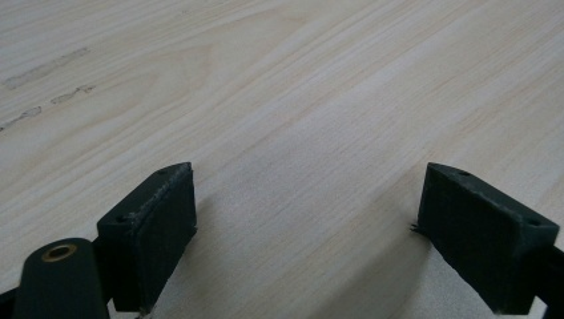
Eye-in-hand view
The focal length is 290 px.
Input: Pixel (154,75) closer than pixel (423,253)? Write 1 for yes and 0 for no.
Output: 0
Input: Which of pixel (379,85) and pixel (201,242) is at the front, depth-wise?
Output: pixel (201,242)
Input: Which of pixel (222,156) and pixel (460,295) is the camera farther from?
Output: pixel (222,156)
Input: depth of pixel (307,254)
(in inches) Just the number.
Output: 3.9
Input: If you measured straight from pixel (379,85) to pixel (154,75) with a ruler, what would you get? (in inches) Just the number.
Output: 4.2
